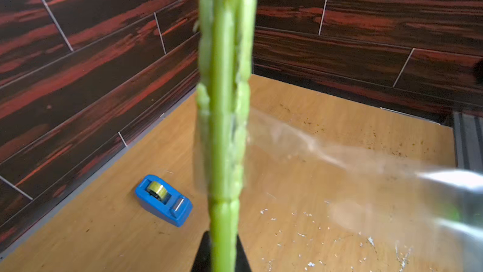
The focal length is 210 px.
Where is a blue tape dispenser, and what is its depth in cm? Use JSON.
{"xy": [161, 199], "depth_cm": 41.5}
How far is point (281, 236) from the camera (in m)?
0.385
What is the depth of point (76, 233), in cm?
43.0
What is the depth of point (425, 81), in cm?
51.4
